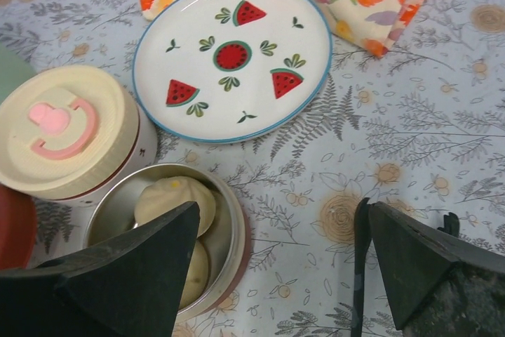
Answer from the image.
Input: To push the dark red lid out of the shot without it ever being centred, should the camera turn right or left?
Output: Right
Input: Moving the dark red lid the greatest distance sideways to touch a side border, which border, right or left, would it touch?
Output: Right
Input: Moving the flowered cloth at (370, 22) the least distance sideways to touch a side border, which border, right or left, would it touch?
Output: Right
